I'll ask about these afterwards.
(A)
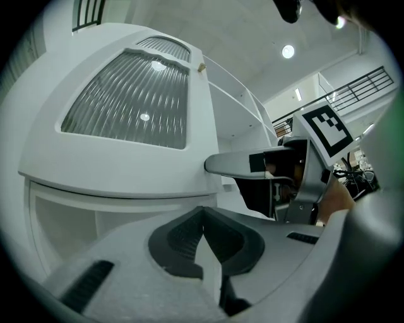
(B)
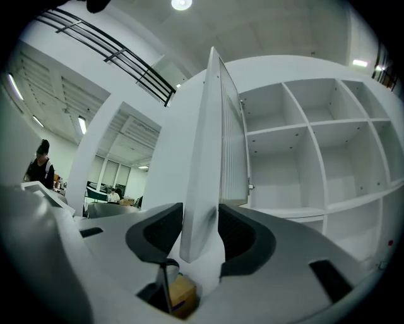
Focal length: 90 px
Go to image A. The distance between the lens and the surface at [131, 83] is 4.4in.
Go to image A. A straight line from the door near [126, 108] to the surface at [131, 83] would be 2.3in long.
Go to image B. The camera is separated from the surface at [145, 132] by 82.1in.
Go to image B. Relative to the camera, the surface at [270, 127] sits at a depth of 21.3in.
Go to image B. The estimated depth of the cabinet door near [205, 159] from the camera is 4.2in.
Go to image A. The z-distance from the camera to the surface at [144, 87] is 4.9in.
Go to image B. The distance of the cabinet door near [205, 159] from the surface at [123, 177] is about 276.2in.
